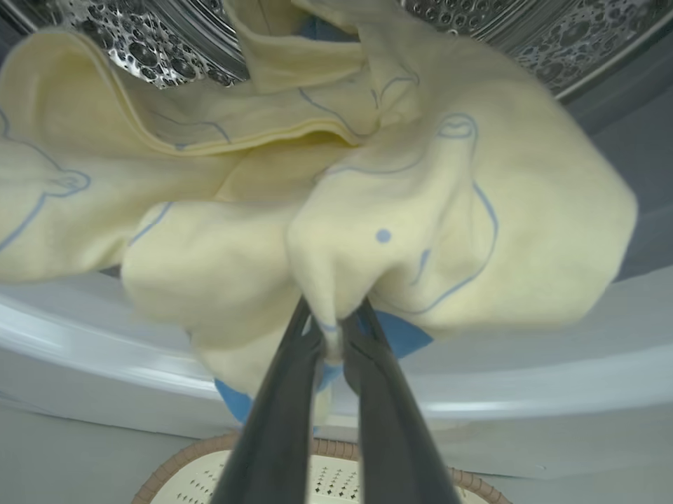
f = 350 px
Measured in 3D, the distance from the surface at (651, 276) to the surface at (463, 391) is 103 millimeters.
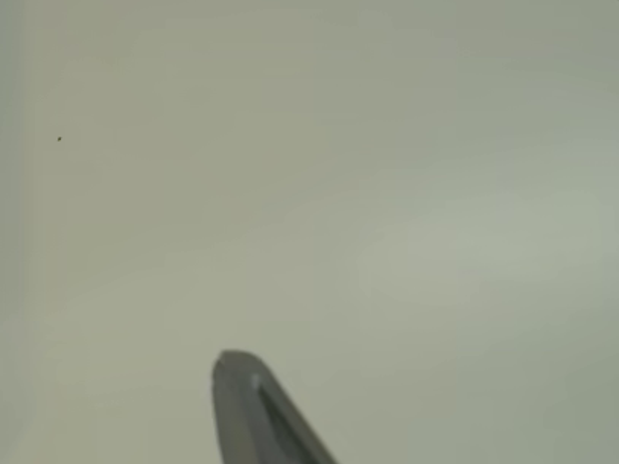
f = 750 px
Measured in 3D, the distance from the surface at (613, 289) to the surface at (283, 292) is 158 millimeters.
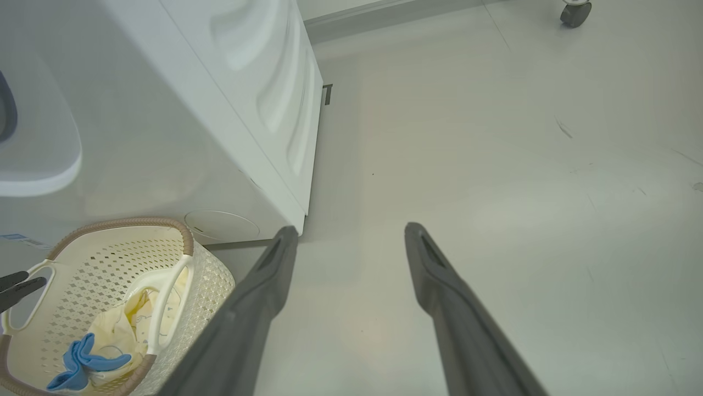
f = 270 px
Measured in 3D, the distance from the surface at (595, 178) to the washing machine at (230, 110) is 529 millimeters.
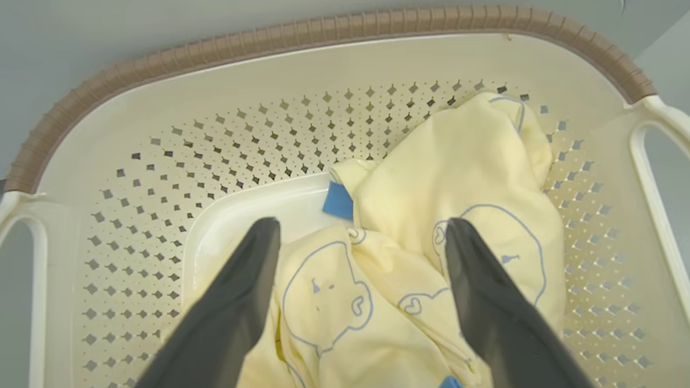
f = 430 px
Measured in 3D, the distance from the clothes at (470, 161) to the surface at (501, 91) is 46 millimeters.
